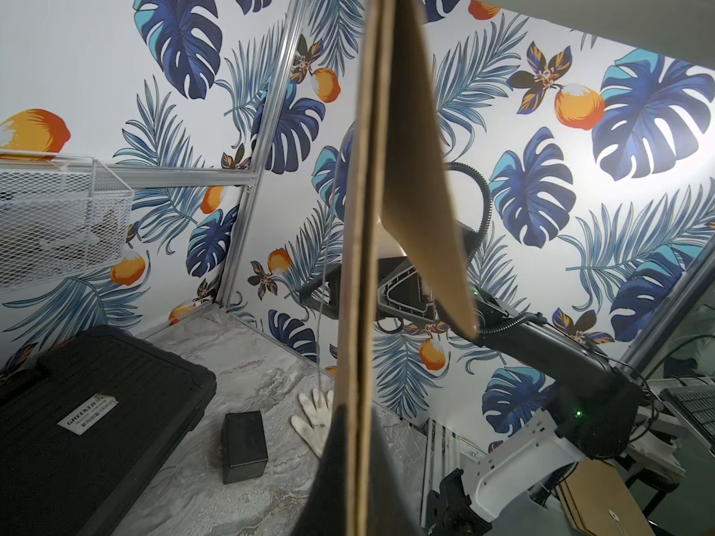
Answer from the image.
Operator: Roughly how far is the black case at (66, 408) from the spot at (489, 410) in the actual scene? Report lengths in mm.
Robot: 880 millimeters
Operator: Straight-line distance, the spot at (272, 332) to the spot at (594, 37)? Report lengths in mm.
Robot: 1057 millimeters
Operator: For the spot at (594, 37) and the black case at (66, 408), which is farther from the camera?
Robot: the spot at (594, 37)
